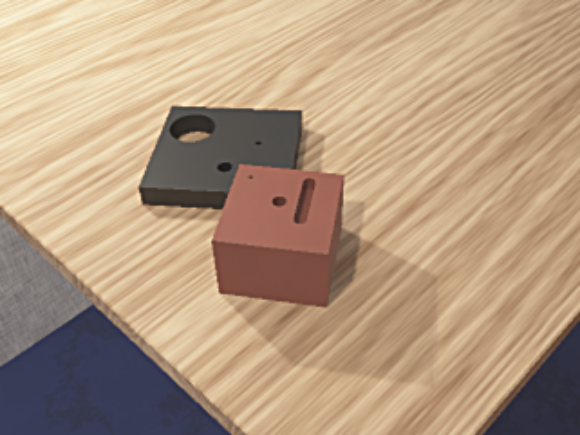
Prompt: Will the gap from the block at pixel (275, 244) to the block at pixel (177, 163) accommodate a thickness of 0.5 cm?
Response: yes

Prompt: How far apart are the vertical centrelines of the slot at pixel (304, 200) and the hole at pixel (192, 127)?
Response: approx. 22.3 cm

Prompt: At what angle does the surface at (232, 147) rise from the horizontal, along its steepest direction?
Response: approx. 0 degrees

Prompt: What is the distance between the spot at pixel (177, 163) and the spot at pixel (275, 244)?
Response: approx. 21.0 cm

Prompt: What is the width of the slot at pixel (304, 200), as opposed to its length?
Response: approx. 1.2 cm

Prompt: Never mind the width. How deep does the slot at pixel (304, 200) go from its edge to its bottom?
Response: approx. 1.3 cm

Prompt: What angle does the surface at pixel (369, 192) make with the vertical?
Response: approx. 90 degrees

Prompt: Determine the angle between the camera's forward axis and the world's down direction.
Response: approx. 47 degrees

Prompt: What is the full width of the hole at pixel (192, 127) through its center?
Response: approx. 5.4 cm

